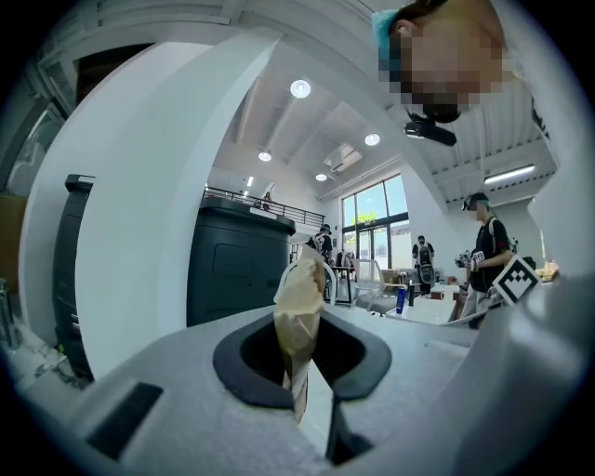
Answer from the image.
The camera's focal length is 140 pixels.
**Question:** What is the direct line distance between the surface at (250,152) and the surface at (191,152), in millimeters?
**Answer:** Close to 6205 millimeters.

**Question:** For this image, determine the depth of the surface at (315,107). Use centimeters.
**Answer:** About 352.2 centimeters.

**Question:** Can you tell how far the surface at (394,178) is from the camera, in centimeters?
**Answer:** It's about 465.2 centimeters away.

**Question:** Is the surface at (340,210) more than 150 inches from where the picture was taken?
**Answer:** yes

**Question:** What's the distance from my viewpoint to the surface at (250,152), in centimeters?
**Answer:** Roughly 517.7 centimeters.

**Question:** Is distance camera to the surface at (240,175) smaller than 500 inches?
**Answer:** yes

